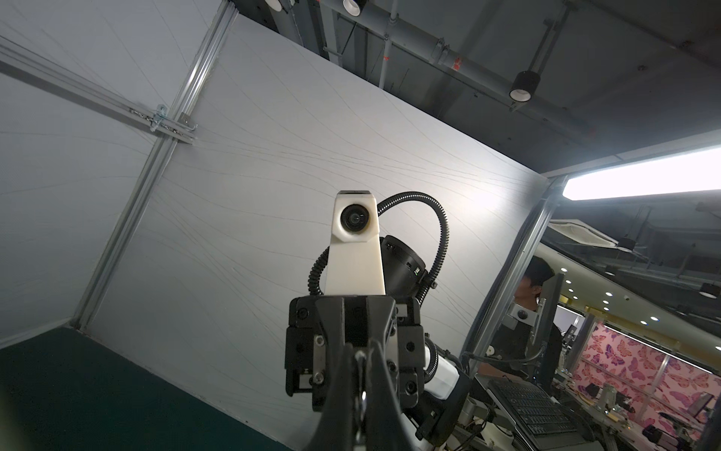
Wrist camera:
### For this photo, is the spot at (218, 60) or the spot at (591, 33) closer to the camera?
The spot at (218, 60) is closest.

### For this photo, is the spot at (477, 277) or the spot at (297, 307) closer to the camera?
The spot at (297, 307) is closest.

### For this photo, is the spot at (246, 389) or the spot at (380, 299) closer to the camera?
The spot at (380, 299) is closest.

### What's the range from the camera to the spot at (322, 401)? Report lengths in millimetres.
178mm from the camera.

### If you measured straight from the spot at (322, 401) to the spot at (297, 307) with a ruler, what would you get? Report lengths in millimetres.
63mm or so.

